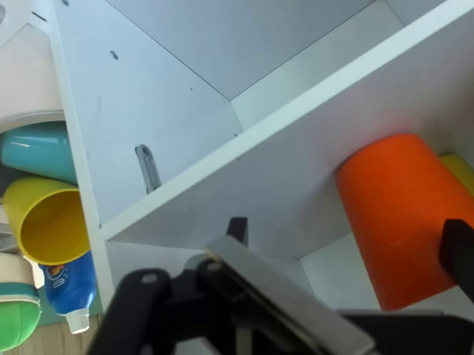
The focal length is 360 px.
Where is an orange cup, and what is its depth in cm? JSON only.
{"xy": [402, 191], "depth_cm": 19.0}
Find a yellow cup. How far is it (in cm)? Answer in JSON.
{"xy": [37, 198], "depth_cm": 32.0}
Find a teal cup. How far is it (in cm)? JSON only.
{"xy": [35, 152], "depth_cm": 33.8}
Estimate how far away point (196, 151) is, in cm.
33.6
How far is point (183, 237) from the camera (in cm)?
22.2
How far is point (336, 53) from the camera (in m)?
0.48
